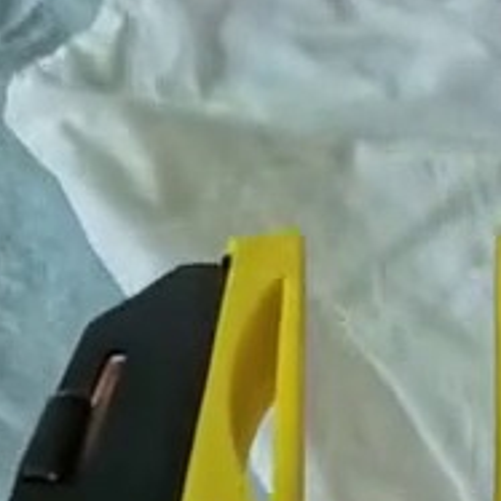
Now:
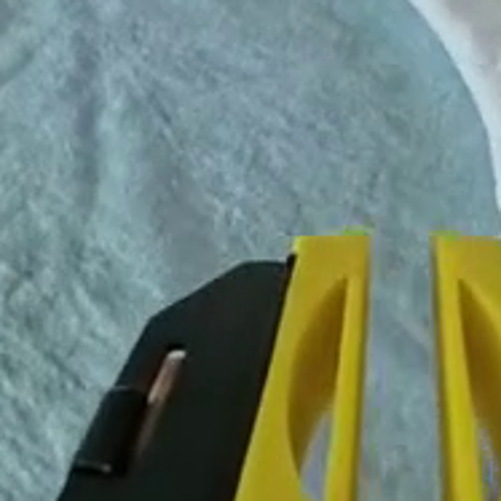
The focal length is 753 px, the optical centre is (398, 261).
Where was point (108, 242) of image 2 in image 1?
out of view
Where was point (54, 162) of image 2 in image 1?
out of view
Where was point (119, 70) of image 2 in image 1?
out of view
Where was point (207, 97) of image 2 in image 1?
out of view
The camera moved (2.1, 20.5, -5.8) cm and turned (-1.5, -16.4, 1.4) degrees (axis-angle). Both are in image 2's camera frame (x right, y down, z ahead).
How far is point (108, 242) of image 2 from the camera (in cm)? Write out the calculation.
Same point in image 1: out of view, so can't triangulate
Depth: about 29.4 cm
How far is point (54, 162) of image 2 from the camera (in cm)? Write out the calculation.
Same point in image 1: out of view, so can't triangulate
Depth: about 31.2 cm
